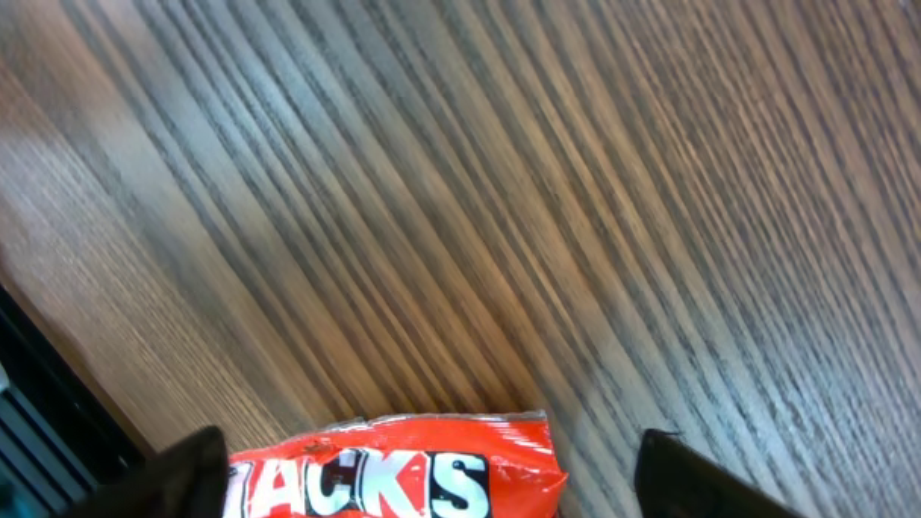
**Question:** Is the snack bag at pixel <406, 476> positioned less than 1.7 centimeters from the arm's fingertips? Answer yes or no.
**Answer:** No.

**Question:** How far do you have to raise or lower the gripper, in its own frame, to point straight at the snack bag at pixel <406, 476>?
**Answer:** 2.4 centimeters down.

